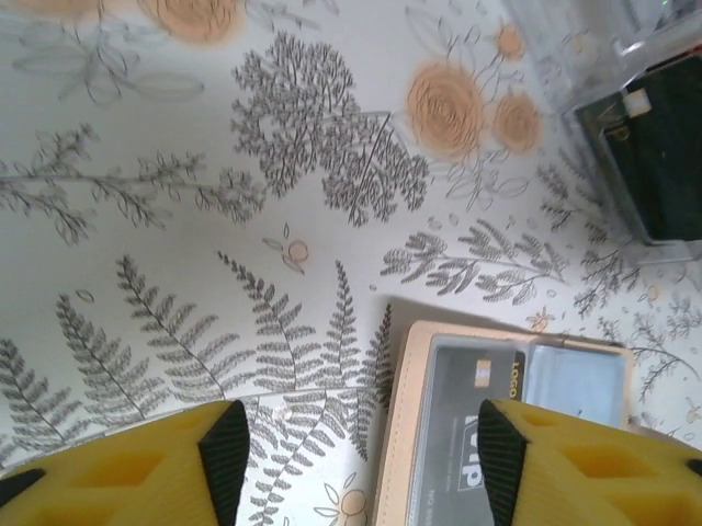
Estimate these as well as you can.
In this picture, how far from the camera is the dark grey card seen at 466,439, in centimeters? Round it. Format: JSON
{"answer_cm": 17}
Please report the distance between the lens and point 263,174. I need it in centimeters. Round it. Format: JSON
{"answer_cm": 15}
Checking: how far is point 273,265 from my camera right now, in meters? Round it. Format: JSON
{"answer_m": 0.15}
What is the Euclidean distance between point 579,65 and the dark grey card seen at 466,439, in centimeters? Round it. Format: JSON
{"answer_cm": 20}
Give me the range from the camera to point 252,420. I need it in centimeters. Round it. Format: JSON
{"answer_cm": 15}
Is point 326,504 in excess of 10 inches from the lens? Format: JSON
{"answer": false}
